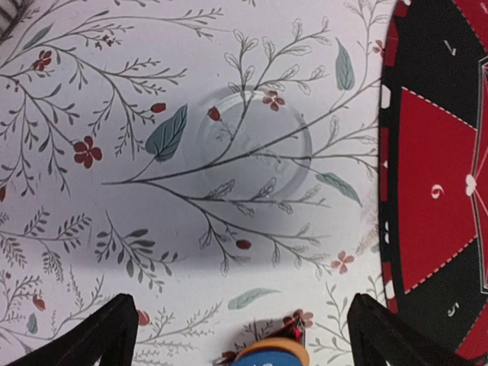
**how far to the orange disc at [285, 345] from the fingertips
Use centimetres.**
6 centimetres.

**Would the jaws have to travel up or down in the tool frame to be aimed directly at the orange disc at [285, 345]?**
Down.

